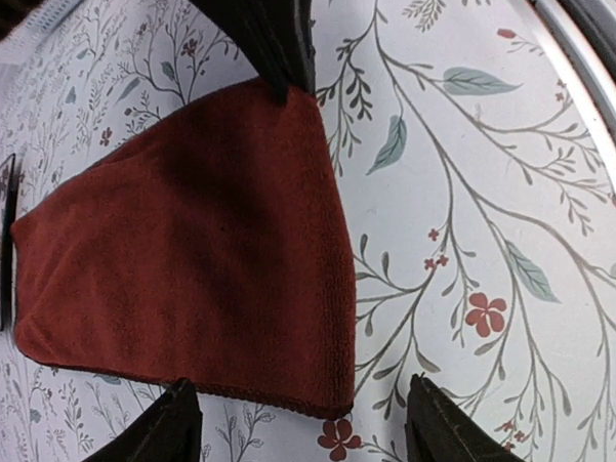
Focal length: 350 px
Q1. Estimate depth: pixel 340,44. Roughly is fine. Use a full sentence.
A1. The range from the camera to pixel 340,44 is 0.16m.

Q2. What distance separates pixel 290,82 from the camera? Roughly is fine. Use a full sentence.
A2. Looking through the camera, pixel 290,82 is about 0.13m away.

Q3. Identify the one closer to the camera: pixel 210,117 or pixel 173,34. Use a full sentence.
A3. Measured from the camera, the closer of pixel 210,117 and pixel 173,34 is pixel 210,117.

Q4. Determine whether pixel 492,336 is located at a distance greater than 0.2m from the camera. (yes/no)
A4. No

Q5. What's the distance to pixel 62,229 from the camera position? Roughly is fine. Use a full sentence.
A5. Measured from the camera, pixel 62,229 is 0.22m away.

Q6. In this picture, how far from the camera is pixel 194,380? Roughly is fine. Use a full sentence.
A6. The camera is separated from pixel 194,380 by 0.15m.

